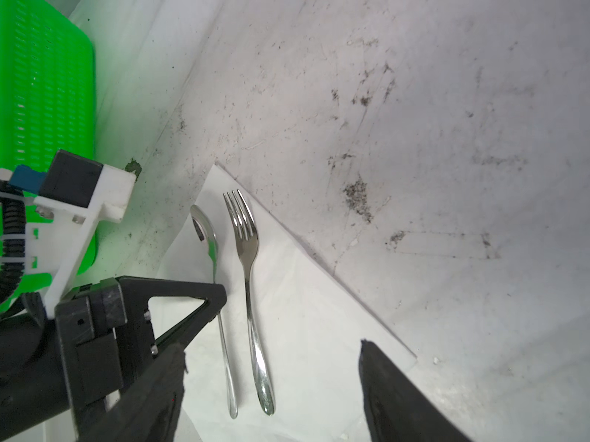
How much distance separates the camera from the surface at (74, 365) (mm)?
106 mm
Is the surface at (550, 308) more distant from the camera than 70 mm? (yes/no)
yes
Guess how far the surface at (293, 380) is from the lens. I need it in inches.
7.4 in
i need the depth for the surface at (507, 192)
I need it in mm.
142 mm
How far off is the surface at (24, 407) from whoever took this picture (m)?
0.109 m
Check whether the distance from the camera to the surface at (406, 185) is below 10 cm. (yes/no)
no
